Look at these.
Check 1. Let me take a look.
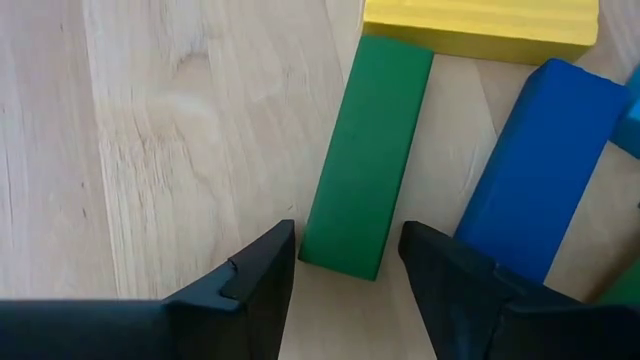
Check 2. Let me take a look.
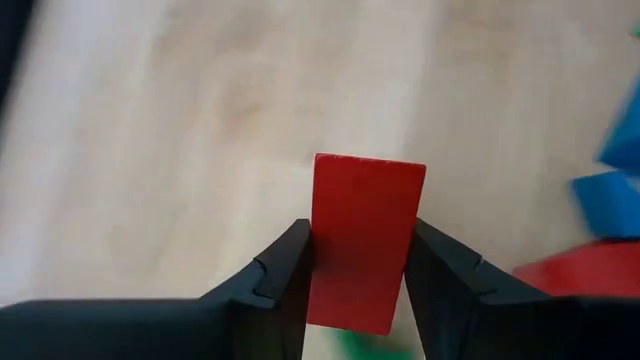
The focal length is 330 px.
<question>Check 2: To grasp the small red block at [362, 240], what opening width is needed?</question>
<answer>1.1 inches.</answer>
